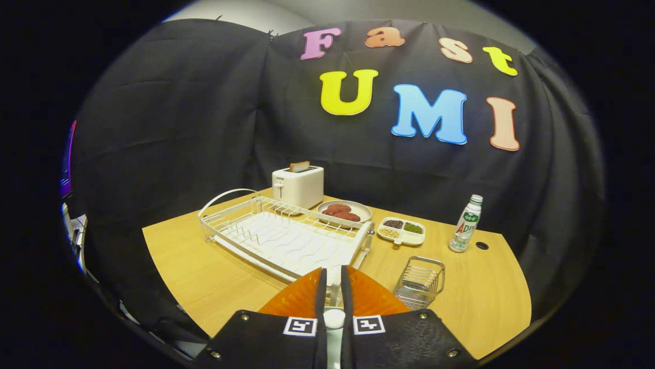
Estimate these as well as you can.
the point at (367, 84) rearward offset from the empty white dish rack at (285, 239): 11.2 inches
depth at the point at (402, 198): 32.5 inches
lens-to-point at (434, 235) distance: 21.6 inches
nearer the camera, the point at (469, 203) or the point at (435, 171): the point at (469, 203)
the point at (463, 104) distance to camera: 23.5 inches
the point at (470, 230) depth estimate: 15.9 inches
